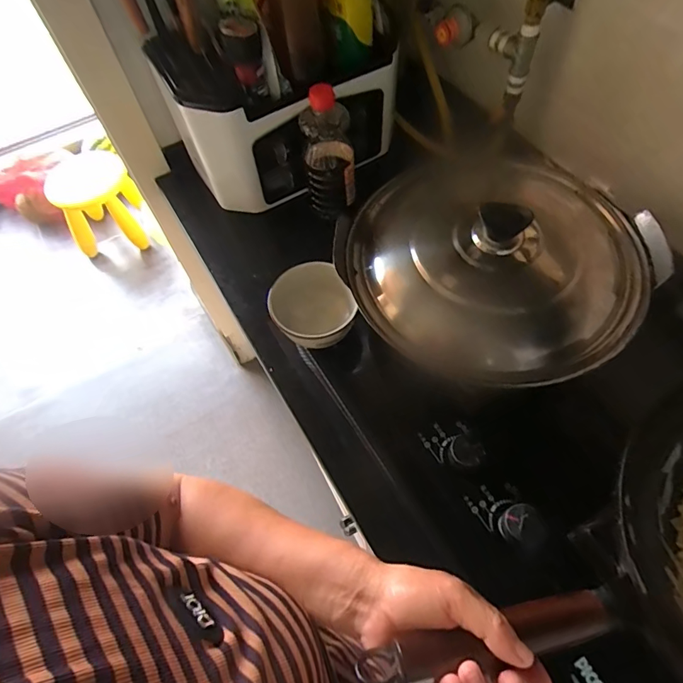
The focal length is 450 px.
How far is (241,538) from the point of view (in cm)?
34.3

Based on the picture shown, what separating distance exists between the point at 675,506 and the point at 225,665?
1.421 feet

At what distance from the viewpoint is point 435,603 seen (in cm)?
29.3

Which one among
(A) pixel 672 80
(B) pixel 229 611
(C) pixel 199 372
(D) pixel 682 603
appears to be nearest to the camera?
(B) pixel 229 611

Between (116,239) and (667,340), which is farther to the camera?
(116,239)

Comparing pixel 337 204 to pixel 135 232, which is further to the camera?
pixel 135 232

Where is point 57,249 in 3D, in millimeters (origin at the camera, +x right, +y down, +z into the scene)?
(-1118, -361, 1763)

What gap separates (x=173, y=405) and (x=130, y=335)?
0.411 m

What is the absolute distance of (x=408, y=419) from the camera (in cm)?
77.6

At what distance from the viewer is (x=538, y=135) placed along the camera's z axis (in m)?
0.735

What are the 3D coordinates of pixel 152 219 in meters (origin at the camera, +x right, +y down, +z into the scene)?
(-0.781, -0.504, 1.852)

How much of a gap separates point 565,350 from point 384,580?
0.329 metres

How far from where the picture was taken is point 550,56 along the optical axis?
653 millimetres

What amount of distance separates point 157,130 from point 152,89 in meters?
0.124

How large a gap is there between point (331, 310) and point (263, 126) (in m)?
0.292

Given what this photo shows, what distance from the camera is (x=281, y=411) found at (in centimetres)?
135.2

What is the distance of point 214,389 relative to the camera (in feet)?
4.754

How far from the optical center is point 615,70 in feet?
2.049

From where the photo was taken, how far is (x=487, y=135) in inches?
30.25

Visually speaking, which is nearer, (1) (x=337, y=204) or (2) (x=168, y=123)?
(1) (x=337, y=204)

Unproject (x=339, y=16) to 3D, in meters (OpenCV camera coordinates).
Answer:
(-0.003, -0.447, 0.617)

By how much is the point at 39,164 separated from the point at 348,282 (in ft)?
5.953

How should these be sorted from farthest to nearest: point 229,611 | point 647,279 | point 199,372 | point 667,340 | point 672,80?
point 199,372, point 667,340, point 672,80, point 647,279, point 229,611
